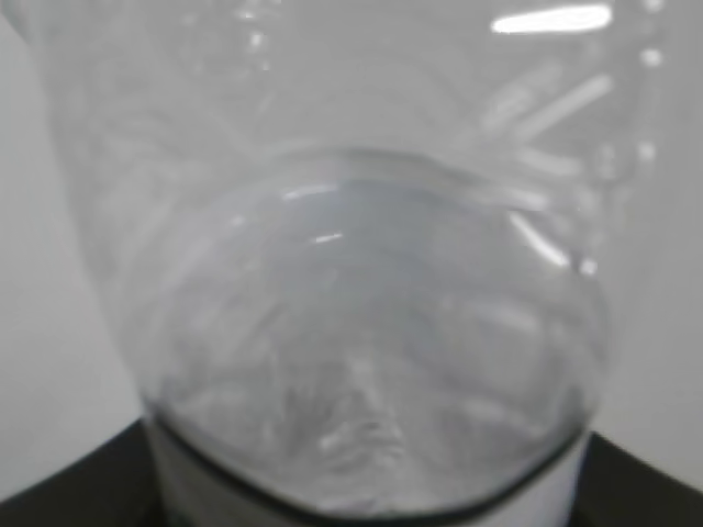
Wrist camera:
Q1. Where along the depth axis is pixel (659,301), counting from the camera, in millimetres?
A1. 386

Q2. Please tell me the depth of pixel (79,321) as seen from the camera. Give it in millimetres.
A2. 326

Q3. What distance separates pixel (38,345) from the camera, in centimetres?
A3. 29.6

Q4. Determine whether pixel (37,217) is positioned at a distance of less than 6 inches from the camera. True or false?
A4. false

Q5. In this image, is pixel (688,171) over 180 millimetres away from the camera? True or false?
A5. true

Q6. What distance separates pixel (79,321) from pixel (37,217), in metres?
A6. 0.076

